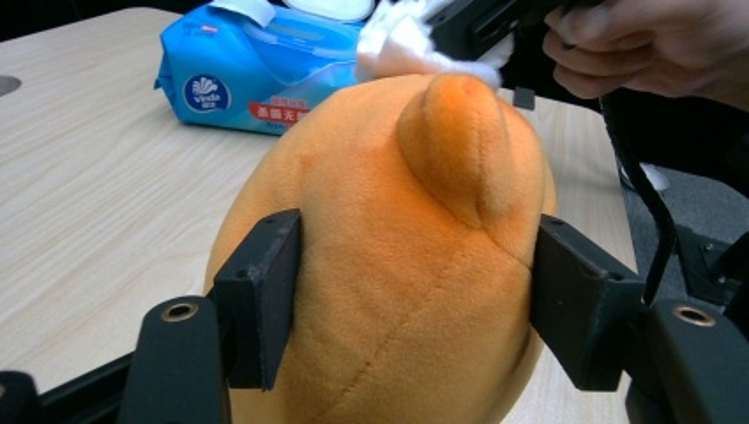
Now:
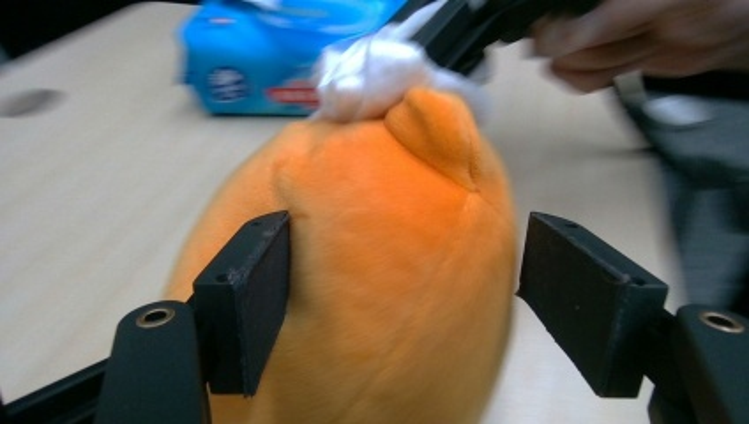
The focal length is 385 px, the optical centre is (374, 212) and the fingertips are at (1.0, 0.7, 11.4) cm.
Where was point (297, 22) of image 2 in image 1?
[285, 40]
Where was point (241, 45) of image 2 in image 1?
[225, 55]
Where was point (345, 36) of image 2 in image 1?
[331, 60]
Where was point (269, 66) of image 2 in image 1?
[251, 80]
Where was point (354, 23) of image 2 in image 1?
[342, 49]
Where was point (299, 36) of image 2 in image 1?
[286, 54]
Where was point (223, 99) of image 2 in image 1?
[198, 109]
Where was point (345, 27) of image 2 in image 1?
[333, 51]
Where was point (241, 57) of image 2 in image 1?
[224, 67]
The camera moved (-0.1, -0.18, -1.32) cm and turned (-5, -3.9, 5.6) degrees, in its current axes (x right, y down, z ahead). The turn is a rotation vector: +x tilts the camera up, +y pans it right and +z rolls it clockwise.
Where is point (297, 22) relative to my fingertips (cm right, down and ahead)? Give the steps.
Match in image 1: (285, 40)
Lens distortion: small
Corrected for the turn = (285, 40) rotated by (5, 3.9, -5.6) degrees = (291, 10)
Parallax in y = 10 − 22 = -12 px
Pixels from centre = 10 − 212 = -202 px
Depth = (focal length × move down − pixels from centre × move ahead) / parallax = (385 × (-0.18) − (-202) × (-1.32)) / (-12) = (-69.3 − 266.64) / (-12) = -335.94 / (-12) = 28.0 cm
Right of the camera ≈ -5.6 cm
Down from the camera ≈ -14.0 cm
From the fingertips = (right, down, depth) − fingertips = (-5.6, -14.0, 28.0) − (1.0, 0.7, 11.4) = (-6.6, -14.7, 16.6) cm
Would closing now pinch that exact spot? no
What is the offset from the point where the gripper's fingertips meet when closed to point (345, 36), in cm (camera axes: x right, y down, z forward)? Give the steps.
Match in image 1: (331, 60)
Lens distortion: small
Corrected for the turn = (331, 60) rotated by (5, 3.9, -5.6) degrees = (339, 25)
Parallax in y = 25 − 36 = -11 px
Pixels from centre = 25 − 212 = -187 px
Depth = (focal length × move down − pixels from centre × move ahead) / parallax = (385 × (-0.18) − (-187) × (-1.32)) / (-11) = (-69.3 − 246.84) / (-11) = -316.14 / (-11) = 28.7 cm
Right of the camera = (x − centre x) × depth / focal length = (345 − 374) × 28.7 / 385 = -2.2 cm
Down from the camera = (y − centre y) × depth / focal length = (36 − 212) × 28.7 / 385 = -13.1 cm
From the fingertips = (right, down, depth) − fingertips = (-2.2, -13.1, 28.7) − (1.0, 0.7, 11.4) = (-3.2, -13.8, 17.3) cm
Would closing now pinch that exact spot? no
